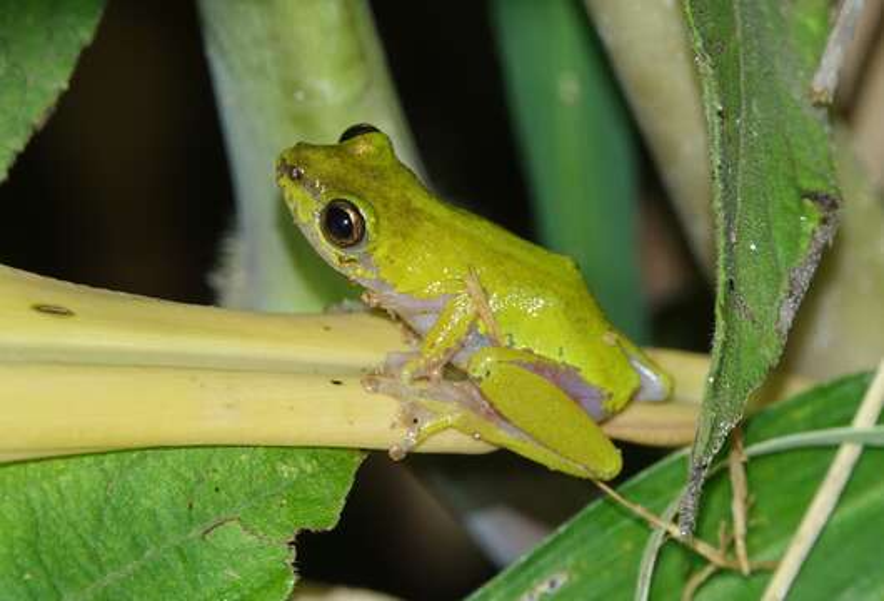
Can you tell if the dry stick seen at (739, 498) is more than 30 cm away from the camera? No.
Can you tell if the thin twig seen at (671, 530) is more than 30 cm away from the camera? No.
Can you tell if the frog seen at (467, 311) is more than 10 cm away from the camera? Yes.
Can you tell if point (82, 358) is more than 10 cm away from the camera? Yes.
